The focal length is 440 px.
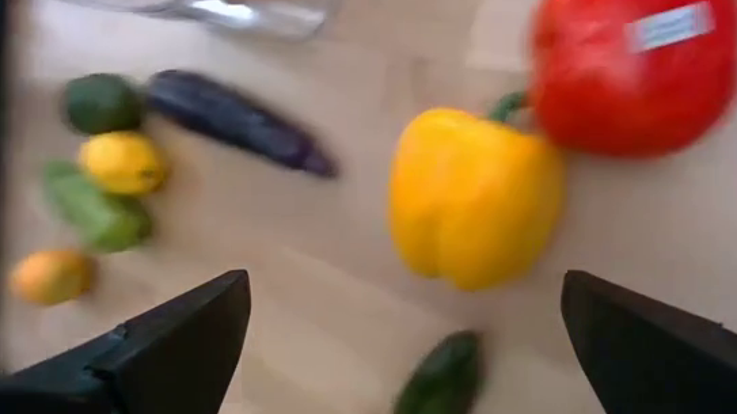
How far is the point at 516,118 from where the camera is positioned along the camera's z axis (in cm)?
22.7

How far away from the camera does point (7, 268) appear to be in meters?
0.564

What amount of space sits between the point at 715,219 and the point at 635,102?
0.257ft

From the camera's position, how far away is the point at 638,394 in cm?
8.5

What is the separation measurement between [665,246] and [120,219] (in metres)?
0.387

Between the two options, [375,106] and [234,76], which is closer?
[375,106]

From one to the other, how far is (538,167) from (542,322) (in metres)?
0.096

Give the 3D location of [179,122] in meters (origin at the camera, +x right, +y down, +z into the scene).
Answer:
(-0.136, -0.061, 0.318)

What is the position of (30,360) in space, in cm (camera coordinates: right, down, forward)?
(-42.8, 19.4, 55.1)

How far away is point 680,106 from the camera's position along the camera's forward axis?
155mm

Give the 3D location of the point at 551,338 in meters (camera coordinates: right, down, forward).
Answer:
(0.095, 0.068, 0.226)

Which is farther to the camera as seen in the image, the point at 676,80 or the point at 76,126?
the point at 76,126

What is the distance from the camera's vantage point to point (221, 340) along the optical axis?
89 mm

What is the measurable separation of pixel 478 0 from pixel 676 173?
0.130m

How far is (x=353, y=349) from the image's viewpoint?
290 mm

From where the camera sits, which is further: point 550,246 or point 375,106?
point 375,106

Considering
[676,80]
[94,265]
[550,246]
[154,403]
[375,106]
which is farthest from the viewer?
[94,265]

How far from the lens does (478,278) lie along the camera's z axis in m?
0.186

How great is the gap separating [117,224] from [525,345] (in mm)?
333

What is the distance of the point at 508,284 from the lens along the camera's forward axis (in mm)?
235

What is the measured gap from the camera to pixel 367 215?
0.279m

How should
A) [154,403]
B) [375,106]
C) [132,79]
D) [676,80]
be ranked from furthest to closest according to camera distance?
[132,79] → [375,106] → [676,80] → [154,403]

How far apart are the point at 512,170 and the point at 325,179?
15.0 centimetres
